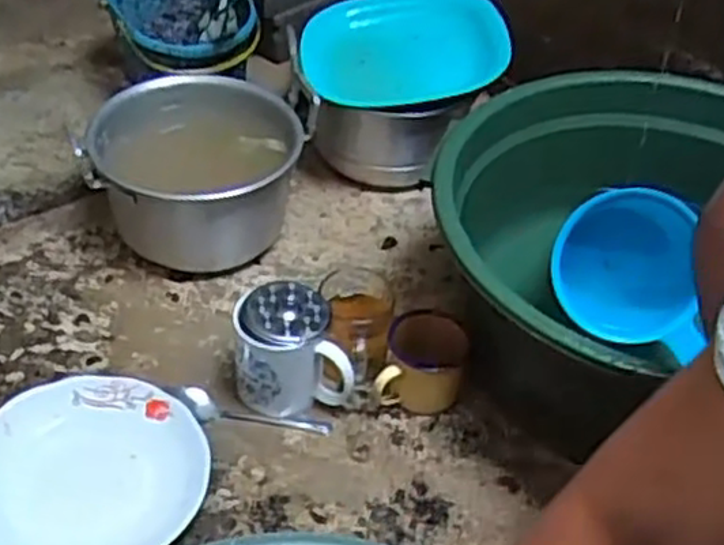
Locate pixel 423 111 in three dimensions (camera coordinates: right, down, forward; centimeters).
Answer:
(6.4, -16.8, 96.0)

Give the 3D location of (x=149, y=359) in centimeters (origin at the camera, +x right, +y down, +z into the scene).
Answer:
(-20.5, 8.3, 86.0)

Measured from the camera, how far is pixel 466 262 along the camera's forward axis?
0.75m

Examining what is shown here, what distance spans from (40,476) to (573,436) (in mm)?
460

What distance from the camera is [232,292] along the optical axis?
0.93 meters

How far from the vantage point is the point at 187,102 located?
3.220 feet

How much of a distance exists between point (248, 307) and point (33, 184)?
0.36m

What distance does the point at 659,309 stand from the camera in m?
0.83

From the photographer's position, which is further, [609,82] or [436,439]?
[609,82]

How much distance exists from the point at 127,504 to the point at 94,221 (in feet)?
1.23

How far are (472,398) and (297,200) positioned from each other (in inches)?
13.52

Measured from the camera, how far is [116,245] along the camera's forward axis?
0.97 m

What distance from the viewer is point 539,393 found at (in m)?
0.82

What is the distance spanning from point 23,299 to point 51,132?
0.25m

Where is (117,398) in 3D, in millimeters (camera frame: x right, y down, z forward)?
(-215, 111, 785)

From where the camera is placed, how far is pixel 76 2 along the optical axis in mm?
1313

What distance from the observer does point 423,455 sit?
0.80 metres

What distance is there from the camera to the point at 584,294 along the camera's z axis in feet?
2.77

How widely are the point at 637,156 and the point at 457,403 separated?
1.089 ft
